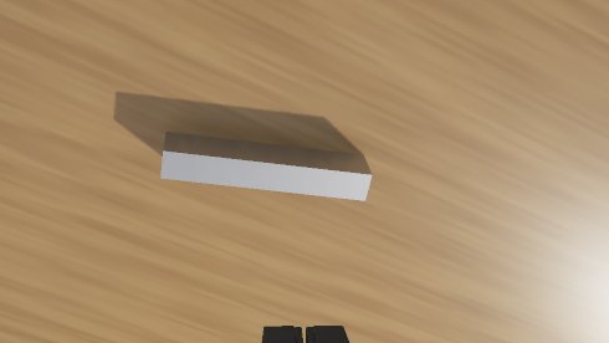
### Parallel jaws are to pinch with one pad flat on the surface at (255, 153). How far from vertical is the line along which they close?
90°

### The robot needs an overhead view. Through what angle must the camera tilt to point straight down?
28°

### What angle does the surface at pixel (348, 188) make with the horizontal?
0°

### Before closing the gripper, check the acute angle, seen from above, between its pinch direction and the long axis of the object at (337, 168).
9°

